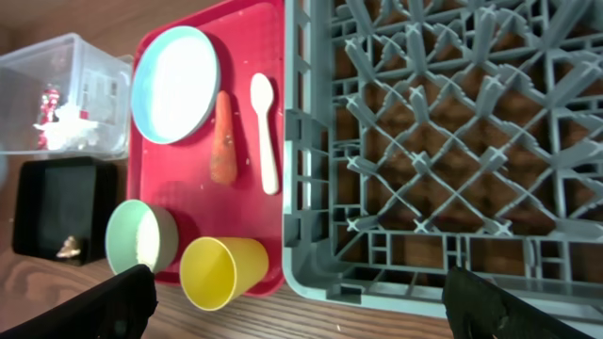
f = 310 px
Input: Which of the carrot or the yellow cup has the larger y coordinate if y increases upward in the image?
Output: the carrot
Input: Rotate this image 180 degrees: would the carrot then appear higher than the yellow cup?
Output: no
